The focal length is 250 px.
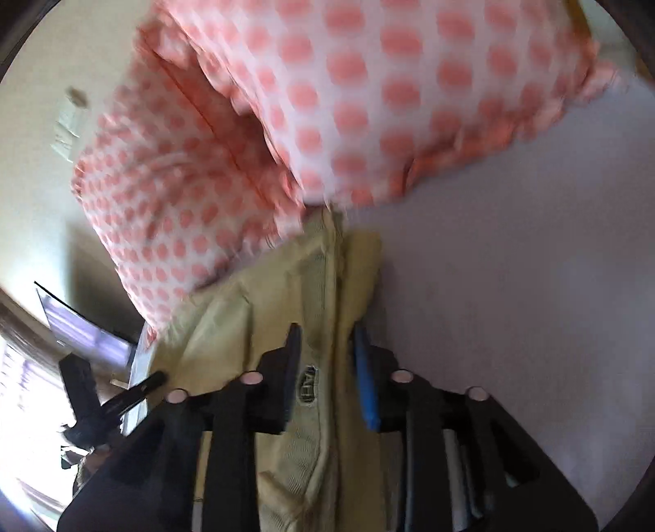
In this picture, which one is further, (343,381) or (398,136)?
(398,136)

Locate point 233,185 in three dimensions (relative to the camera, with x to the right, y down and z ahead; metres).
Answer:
(-0.126, -0.109, 0.311)

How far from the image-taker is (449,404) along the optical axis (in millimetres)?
68

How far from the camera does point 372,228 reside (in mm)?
200

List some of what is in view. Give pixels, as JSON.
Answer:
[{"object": "oval label", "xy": [307, 387]}]

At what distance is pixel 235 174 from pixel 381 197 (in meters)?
0.219

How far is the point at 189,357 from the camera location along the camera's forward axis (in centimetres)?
24.3

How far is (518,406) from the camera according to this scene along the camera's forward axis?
7.7cm

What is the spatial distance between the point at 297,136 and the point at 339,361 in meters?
0.188

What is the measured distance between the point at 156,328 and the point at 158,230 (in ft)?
0.771

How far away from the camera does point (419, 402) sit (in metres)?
0.066

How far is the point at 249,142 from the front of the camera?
33.5 centimetres

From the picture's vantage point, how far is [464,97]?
13.5cm

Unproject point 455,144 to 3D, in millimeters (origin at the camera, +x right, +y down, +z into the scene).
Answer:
(109, -103, 175)

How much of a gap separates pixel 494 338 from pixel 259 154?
365 mm

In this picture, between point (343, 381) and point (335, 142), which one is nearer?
point (343, 381)

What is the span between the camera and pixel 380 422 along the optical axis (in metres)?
0.066

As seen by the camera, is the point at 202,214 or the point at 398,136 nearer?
the point at 398,136
